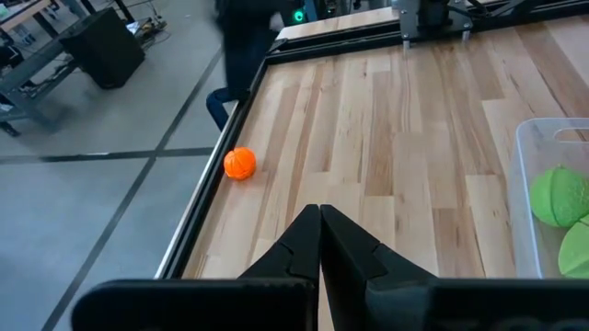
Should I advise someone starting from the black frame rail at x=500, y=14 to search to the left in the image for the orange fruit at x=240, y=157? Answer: yes
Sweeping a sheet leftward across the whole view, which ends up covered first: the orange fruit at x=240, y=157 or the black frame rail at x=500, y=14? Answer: the black frame rail
